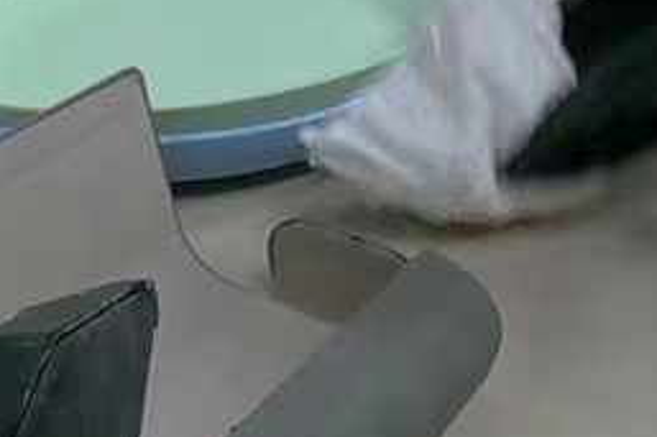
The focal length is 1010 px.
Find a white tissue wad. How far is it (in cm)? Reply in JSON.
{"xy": [425, 144], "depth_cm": 24.6}
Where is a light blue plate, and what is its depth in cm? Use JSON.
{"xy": [254, 149], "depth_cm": 27.5}
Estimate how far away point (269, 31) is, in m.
0.36
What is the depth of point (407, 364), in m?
0.18
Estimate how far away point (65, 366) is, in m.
0.08
